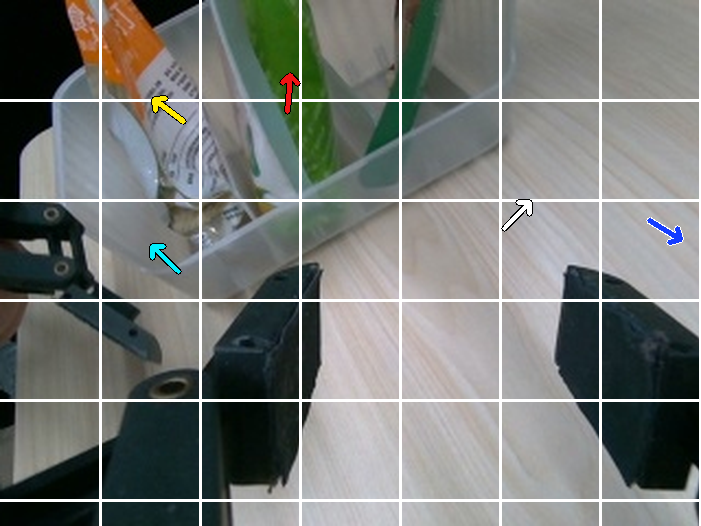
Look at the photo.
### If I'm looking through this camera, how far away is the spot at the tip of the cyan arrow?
28.2 centimetres.

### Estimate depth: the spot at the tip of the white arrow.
25.4 centimetres.

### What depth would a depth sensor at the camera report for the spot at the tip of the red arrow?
23.1 centimetres.

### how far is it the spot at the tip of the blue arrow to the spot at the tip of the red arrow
20.3 centimetres.

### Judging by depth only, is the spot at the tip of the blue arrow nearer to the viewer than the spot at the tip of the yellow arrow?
Yes.

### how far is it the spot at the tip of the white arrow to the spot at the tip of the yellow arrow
20.4 centimetres.

